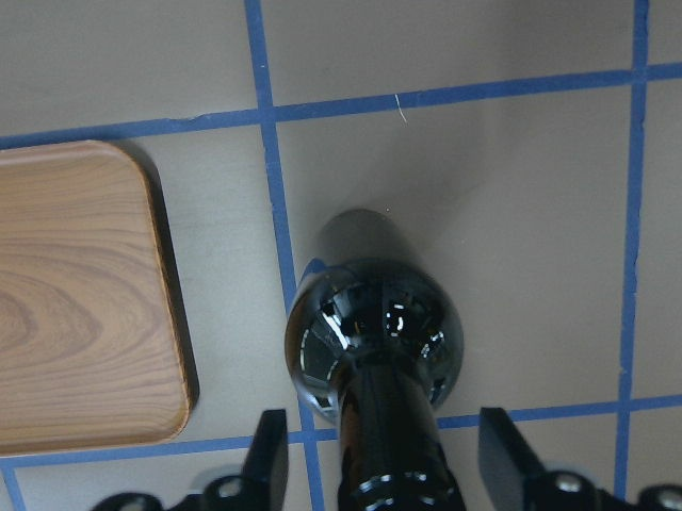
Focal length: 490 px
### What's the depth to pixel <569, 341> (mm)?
362 millimetres

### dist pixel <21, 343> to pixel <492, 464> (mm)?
356 millimetres

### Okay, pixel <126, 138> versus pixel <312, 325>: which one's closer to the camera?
Pixel <312, 325>

